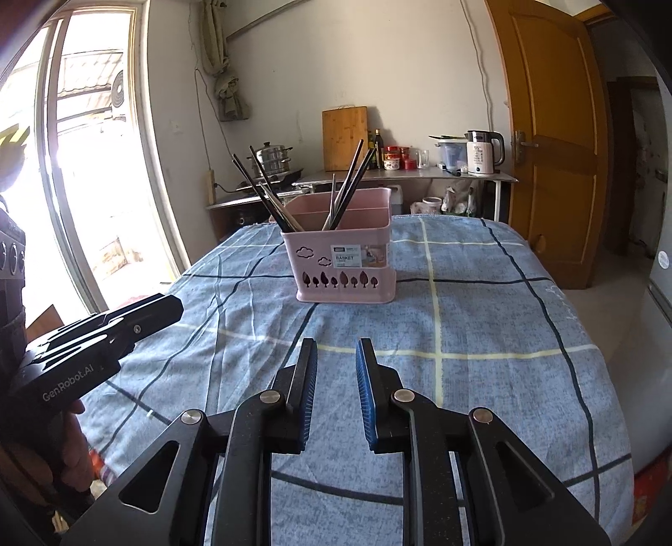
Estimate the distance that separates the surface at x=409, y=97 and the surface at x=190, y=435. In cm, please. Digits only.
181.7
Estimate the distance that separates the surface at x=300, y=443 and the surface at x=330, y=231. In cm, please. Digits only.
27.7
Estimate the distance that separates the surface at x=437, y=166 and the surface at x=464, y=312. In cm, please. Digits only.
149.5
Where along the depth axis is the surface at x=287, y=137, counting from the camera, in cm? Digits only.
163.6
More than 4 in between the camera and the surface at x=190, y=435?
No
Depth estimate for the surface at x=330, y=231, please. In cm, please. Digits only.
31.9
